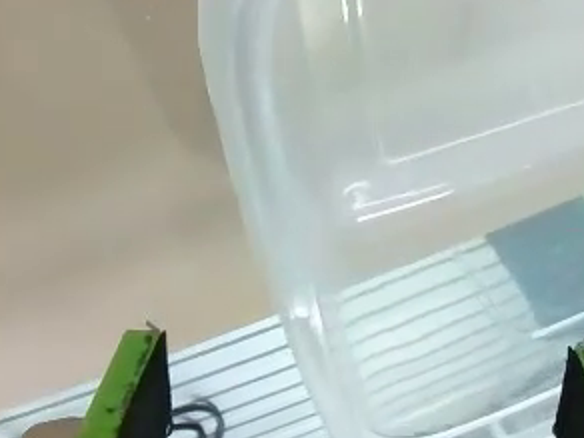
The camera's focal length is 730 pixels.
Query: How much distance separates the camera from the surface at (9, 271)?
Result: 24.2 cm
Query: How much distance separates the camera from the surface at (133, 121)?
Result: 21.4 cm
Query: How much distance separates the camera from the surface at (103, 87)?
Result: 20.4 cm
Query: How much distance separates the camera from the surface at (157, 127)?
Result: 21.8 cm
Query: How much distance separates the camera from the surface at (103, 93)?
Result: 20.5 cm
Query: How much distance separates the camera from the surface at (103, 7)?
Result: 18.6 cm
